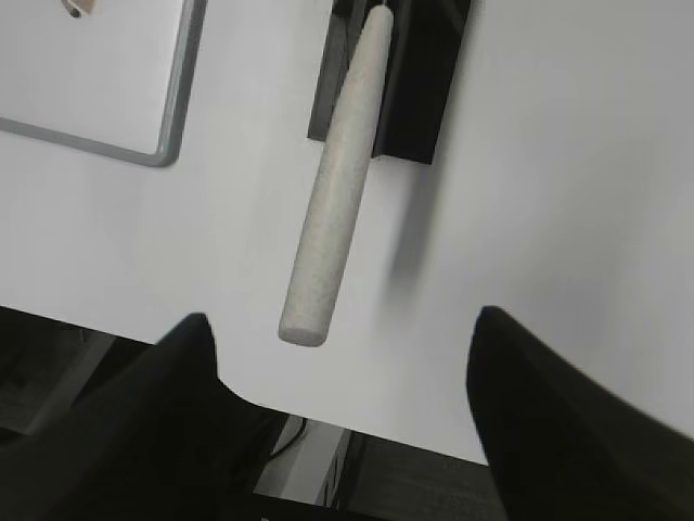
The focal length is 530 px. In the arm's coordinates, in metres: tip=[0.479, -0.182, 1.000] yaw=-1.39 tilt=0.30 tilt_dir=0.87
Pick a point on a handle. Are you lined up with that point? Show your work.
Handle: at (338, 189)
Where the gripper would land: (404, 214)
Gap right in the picture ≈ -0.014 m
Gap up in the picture ≈ 0.030 m
Picture right, in the arm's axes = (cos(yaw), sin(yaw)) = (cos(-1.39), sin(-1.39)) = (0.180, -0.984)
Picture up, in the arm's axes = (-sin(yaw), cos(yaw)) = (0.984, 0.180)
Move = gap right × picture right + gap up × picture up = -0.014 × (0.180, -0.984) + 0.030 × (0.984, 0.180) = (0.027, 0.019) m
New position = tip + move = (0.479, -0.182) + (0.027, 0.019) = (0.506, -0.163) m
Length of the move = √(0.027² + 0.019²) = 0.033 m
Lined up (within 0.02 m)? 0.033 ≥ 0.02, so no
